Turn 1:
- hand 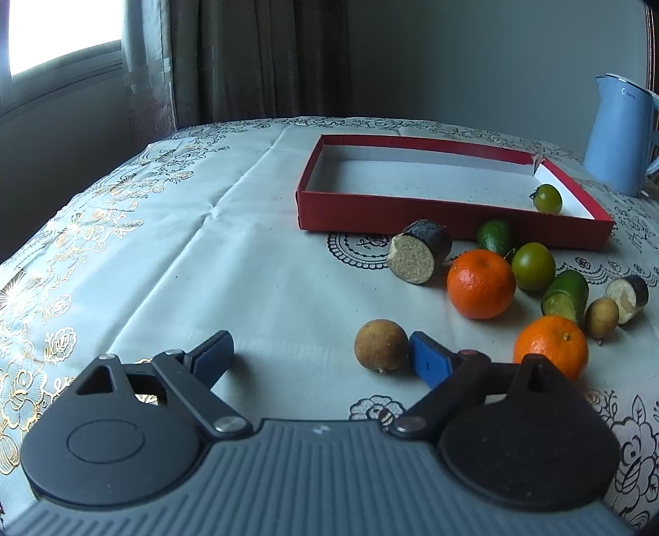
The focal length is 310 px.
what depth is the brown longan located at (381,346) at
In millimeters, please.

That's 138 mm.

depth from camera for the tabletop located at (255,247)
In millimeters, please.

Maybe 235 mm.

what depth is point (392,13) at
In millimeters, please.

Its depth is about 914 mm.

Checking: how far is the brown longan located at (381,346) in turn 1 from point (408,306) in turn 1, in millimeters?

Looks like 54 mm.

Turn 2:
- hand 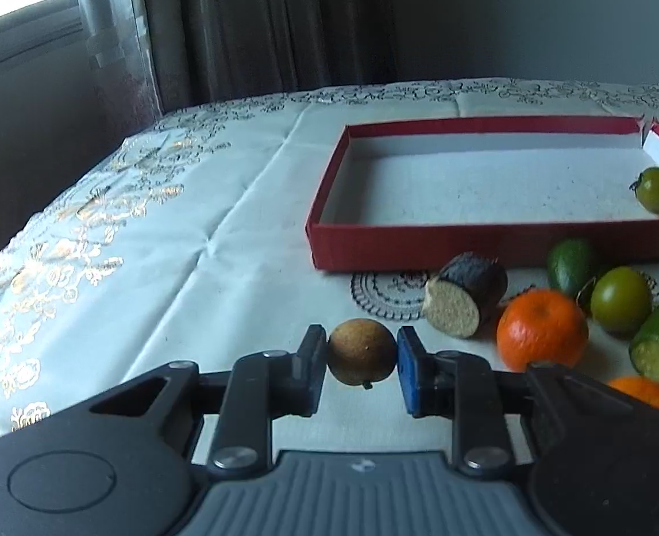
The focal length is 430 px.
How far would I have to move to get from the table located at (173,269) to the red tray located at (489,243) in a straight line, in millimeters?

Around 221 mm, point to point.

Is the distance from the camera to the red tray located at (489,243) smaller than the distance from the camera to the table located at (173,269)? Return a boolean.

True

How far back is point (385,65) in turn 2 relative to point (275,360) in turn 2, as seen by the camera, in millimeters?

By about 1175 mm.

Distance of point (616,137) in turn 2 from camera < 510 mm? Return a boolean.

True

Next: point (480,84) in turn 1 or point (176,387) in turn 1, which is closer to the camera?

I'd say point (176,387) in turn 1.

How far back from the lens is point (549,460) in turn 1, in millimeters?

About 38 mm from the camera.

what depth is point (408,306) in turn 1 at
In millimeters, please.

Somewhere near 183 mm.

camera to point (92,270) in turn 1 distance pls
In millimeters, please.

Close to 215 mm.

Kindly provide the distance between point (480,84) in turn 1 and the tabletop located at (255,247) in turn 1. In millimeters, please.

Estimated: 1155 mm.

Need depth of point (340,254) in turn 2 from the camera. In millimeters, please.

About 261 mm.

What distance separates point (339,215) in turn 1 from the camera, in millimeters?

It's about 233 mm away.

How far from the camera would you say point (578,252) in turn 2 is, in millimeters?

The depth is 211 mm.

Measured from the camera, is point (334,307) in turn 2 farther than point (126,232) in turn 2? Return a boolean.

False

